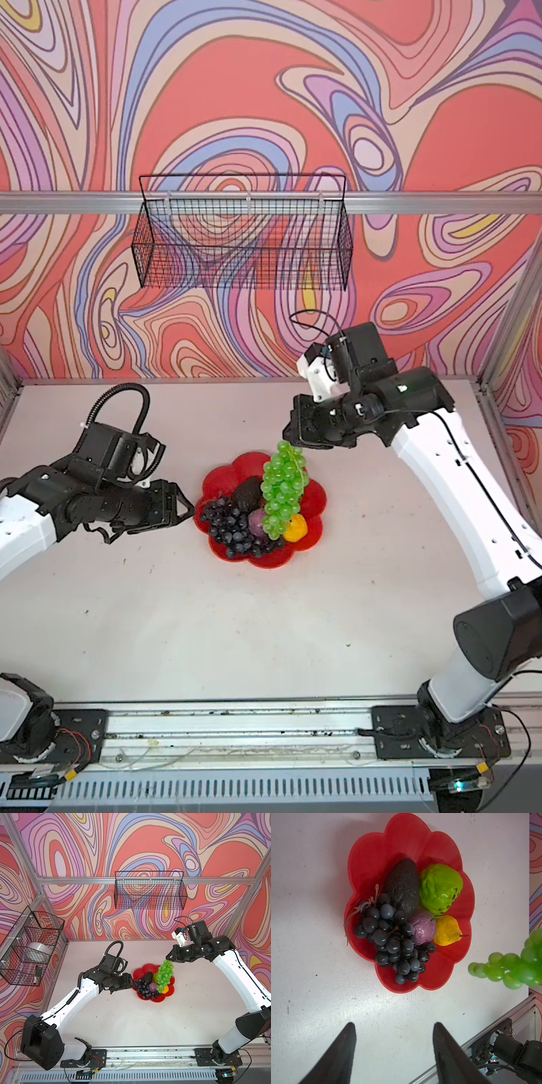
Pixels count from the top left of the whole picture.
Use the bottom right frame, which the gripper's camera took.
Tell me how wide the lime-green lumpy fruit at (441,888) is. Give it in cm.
~7 centimeters
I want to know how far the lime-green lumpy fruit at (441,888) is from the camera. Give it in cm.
~23 centimeters
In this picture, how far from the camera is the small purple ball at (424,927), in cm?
~24 centimeters
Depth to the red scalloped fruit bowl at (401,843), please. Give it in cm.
~24 centimeters
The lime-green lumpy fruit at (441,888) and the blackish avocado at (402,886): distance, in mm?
~64 millimeters
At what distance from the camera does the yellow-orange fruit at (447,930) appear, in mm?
~264 millimeters
